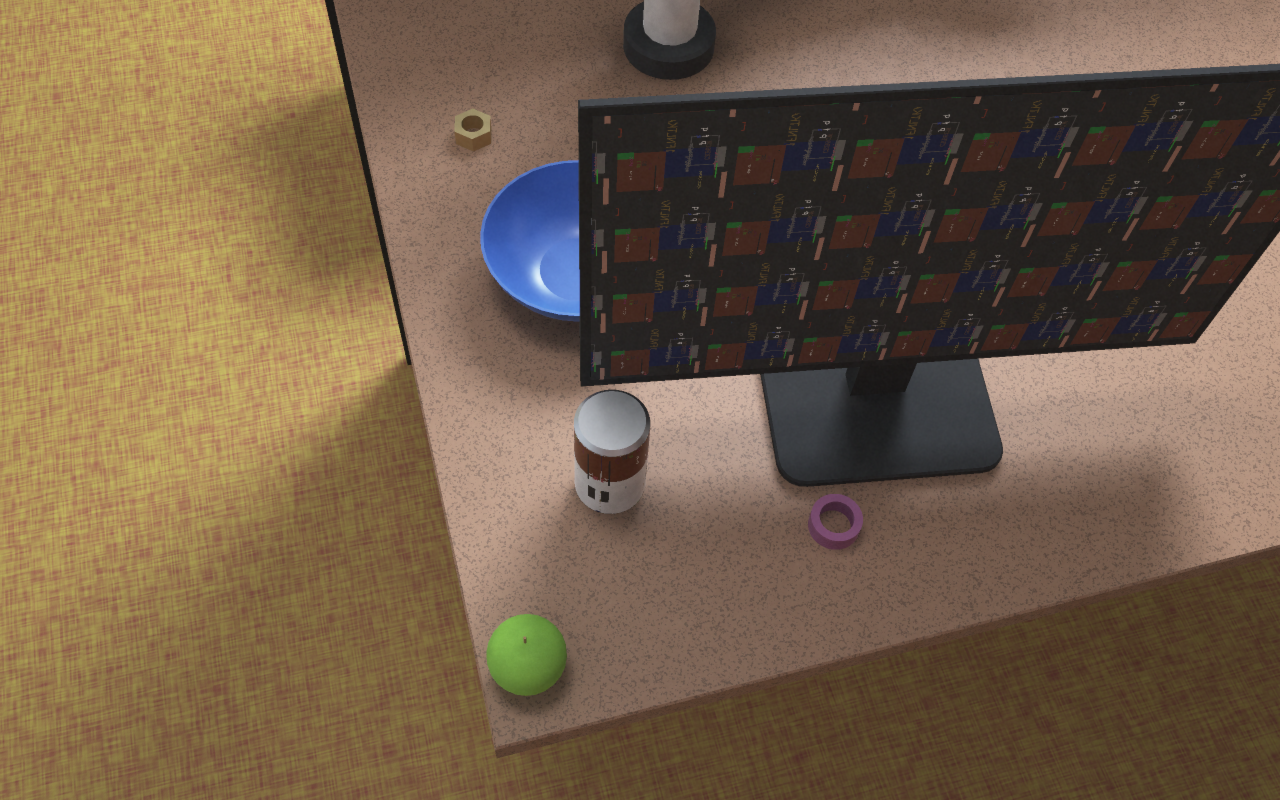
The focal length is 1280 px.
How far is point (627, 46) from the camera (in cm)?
145.7
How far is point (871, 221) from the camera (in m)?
0.99
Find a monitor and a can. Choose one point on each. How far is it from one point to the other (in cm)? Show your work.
Monitor: pixel (914, 243), depth ~ 102.1 cm
Can: pixel (611, 450), depth ~ 108.0 cm
Gap in the image plane ~ 29.6 cm
Depth gap = 108.0 - 102.1 = 5.9 cm
Distance = sqrt(gap in the image plane**2 + depth gap**2) = sqrt(29.6**2 + 5.9**2) = 30.2 cm
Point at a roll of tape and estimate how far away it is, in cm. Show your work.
Position in the image: (839, 506)
Edge pixels: (810, 513), (859, 529)
Apparent size = sqrt((859 - 810)**2 + (529 - 513)**2) = 52 px
True size ~ 4.7 cm
Distance from the camera = focal length * true size / apparent size = 1280 * 4.7 / 52 = 115.7 cm
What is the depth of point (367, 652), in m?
1.98
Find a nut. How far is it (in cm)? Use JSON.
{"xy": [470, 122], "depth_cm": 140.7}
